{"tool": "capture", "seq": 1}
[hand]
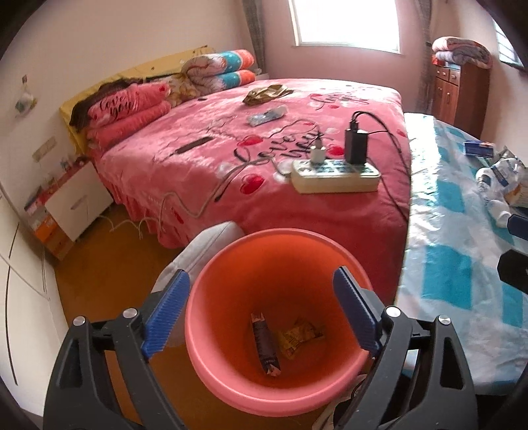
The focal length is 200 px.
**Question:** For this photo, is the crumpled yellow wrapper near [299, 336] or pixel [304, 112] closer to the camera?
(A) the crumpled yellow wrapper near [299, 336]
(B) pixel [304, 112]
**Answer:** (A)

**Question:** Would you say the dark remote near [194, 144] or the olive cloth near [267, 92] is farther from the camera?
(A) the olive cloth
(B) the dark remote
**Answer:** (A)

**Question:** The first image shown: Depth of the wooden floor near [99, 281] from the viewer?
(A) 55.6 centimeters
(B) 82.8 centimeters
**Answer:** (B)

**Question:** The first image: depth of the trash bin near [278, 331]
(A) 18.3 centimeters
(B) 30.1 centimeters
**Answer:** (B)

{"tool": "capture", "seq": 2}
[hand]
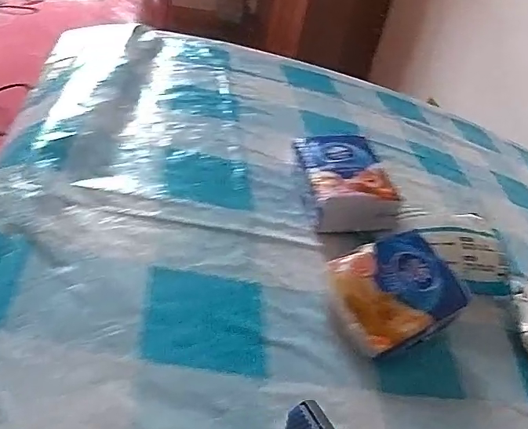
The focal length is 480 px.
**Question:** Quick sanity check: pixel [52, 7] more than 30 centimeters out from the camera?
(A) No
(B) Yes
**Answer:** (B)

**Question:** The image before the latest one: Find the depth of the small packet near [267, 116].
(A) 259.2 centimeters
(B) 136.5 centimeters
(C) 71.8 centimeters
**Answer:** (C)

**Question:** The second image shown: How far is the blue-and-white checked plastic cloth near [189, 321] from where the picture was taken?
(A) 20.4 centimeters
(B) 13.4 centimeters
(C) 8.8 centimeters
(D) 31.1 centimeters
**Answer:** (A)

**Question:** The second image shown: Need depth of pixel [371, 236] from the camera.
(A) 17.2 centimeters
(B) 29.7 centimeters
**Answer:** (B)

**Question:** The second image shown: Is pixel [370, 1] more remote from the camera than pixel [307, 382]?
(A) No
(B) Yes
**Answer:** (B)

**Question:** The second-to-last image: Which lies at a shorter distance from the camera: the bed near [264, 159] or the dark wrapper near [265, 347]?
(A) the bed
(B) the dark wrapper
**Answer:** (B)

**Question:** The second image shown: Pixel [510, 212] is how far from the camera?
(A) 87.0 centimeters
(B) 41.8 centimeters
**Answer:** (B)

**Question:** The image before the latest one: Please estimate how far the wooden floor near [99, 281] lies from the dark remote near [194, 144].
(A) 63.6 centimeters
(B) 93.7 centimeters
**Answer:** (B)

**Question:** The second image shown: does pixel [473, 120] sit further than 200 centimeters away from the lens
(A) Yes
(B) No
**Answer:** (B)

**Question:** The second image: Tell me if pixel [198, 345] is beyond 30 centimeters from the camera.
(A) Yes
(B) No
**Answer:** (B)

